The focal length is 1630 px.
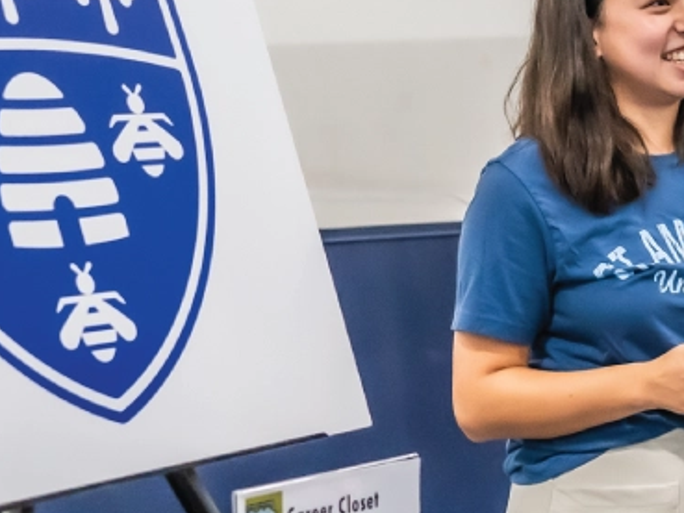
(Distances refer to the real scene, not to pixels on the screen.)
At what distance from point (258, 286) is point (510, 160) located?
16.0 inches

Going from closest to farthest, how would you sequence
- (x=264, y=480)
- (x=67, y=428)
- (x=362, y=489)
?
(x=362, y=489), (x=67, y=428), (x=264, y=480)

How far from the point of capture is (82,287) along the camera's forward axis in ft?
4.32

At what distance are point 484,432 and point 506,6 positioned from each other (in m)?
1.44

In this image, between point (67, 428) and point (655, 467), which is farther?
point (655, 467)

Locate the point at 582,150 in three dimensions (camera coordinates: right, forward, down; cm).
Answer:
(26, 173, -11)

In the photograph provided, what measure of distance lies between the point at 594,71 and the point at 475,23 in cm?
119

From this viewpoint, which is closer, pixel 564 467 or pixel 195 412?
pixel 195 412

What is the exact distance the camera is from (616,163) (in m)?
1.73

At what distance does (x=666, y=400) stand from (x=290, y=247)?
0.41 meters

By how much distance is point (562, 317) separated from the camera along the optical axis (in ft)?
5.66

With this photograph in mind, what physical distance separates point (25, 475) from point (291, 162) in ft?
1.38

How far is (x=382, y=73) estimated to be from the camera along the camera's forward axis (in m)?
2.84

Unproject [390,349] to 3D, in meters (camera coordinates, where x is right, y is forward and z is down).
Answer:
(0.08, 2.69, 0.15)

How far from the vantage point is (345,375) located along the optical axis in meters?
1.53

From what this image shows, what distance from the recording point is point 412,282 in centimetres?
271

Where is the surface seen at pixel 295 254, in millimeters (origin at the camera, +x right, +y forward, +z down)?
(-42, 1511, -2)

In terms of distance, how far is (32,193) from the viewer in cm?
129

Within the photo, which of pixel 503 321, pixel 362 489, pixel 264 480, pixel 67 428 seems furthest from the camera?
pixel 264 480

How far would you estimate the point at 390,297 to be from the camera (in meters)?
2.68

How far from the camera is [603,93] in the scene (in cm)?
178

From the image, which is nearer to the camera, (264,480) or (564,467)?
(564,467)

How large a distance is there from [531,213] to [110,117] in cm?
53
